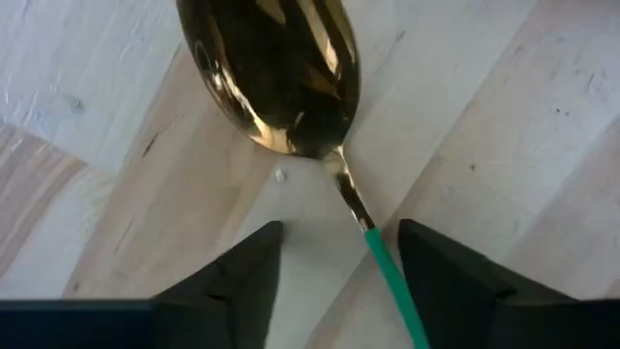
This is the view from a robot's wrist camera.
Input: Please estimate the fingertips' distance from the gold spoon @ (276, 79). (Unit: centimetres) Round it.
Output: 6 cm
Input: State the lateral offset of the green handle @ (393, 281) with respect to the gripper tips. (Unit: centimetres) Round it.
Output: 2 cm to the right
